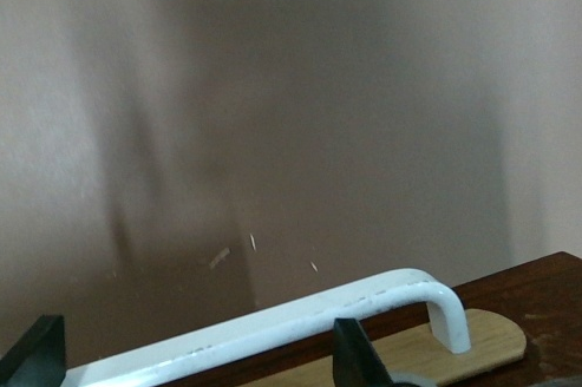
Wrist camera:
### Hey, is the white handle within 2.6 inches of your fingertips right now?
Yes

